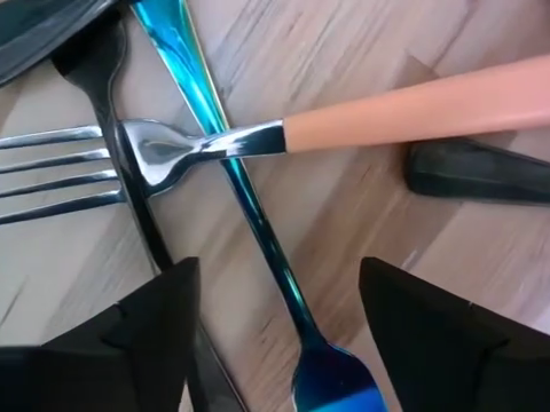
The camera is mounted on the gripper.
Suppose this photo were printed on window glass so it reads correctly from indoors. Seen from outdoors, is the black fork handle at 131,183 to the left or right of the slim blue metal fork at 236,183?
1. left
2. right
2.
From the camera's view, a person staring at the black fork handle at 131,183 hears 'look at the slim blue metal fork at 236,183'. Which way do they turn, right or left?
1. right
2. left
1.
